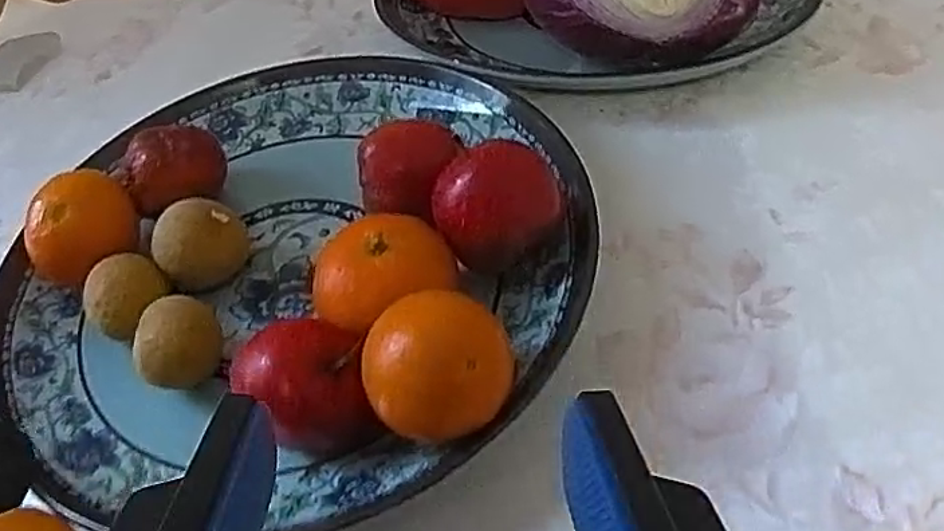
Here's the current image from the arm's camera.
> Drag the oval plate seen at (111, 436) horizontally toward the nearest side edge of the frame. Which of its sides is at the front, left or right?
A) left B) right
A
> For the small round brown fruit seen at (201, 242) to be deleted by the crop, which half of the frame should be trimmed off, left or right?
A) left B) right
A
